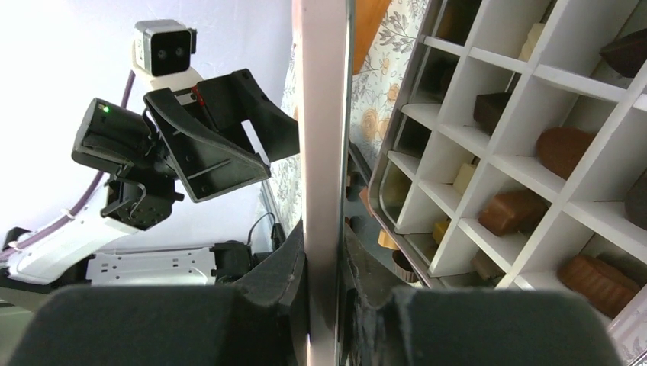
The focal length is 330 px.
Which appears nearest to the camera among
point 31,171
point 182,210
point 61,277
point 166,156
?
point 166,156

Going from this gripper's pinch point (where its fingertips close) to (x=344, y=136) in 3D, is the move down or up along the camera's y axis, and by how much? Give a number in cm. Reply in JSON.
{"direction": "up", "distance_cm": 3.0}

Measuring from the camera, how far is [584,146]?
158mm

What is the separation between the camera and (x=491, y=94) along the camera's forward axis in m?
0.203

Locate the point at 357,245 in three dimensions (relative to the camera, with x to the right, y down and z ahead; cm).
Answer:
(1.0, 1.9, 10.7)

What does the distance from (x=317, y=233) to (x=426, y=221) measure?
17.8 centimetres

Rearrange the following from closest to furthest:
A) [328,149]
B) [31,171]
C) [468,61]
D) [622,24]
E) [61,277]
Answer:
1. [328,149]
2. [622,24]
3. [468,61]
4. [61,277]
5. [31,171]

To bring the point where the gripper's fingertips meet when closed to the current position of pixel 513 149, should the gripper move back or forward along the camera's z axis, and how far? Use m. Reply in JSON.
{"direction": "forward", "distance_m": 0.029}

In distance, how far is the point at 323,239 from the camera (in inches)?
3.57

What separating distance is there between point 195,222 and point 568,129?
92.2cm

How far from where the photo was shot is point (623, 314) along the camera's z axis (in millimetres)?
117

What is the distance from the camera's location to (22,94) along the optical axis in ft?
2.054

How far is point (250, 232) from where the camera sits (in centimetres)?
95.4

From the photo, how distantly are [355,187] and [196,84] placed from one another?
21.7 centimetres

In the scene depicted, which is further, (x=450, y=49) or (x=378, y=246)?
(x=378, y=246)

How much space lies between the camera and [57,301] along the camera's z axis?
33 millimetres

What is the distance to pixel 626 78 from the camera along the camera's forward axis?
144 millimetres

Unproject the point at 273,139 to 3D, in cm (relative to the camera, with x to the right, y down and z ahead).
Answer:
(-5.3, -4.8, 33.0)

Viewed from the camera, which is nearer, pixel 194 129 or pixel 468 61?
pixel 468 61

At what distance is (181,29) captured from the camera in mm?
297

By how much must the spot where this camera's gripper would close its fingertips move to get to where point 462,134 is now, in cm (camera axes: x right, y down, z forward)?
(8.3, -5.0, 5.0)

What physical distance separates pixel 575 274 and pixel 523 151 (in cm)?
6.7

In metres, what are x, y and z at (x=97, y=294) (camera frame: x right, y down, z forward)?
(-0.023, 0.011, 0.033)

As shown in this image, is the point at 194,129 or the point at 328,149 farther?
the point at 194,129

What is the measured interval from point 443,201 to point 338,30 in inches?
6.52

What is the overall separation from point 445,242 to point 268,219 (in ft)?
2.145

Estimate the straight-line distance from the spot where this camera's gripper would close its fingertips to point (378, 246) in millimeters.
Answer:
234
